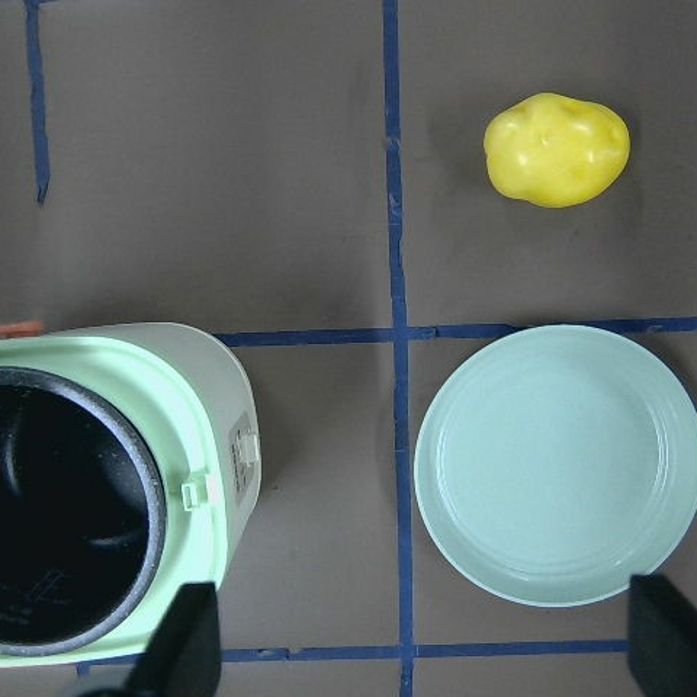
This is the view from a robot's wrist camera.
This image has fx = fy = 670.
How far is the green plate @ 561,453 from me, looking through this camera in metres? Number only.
0.483

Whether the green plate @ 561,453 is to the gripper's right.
yes

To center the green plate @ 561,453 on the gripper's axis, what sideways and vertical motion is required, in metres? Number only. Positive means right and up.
[0.125, -0.048]

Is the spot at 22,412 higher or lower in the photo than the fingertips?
higher

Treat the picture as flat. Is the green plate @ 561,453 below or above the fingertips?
above

